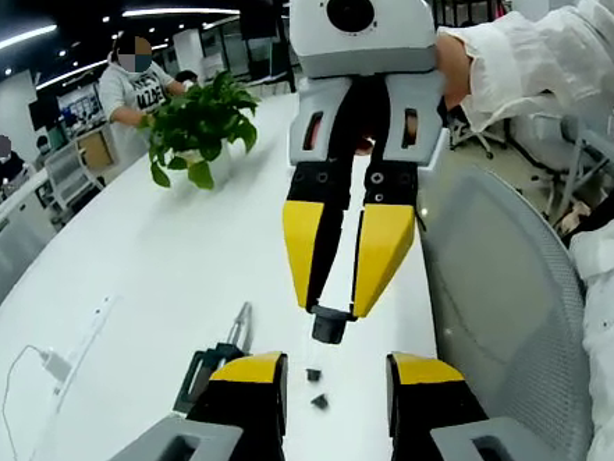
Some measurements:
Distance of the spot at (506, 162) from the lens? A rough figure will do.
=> Around 208 cm.
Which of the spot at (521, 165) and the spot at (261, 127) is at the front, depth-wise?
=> The spot at (261, 127).
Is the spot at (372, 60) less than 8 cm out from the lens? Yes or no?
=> No.
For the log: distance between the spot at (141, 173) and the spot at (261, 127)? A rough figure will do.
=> Around 56 cm.
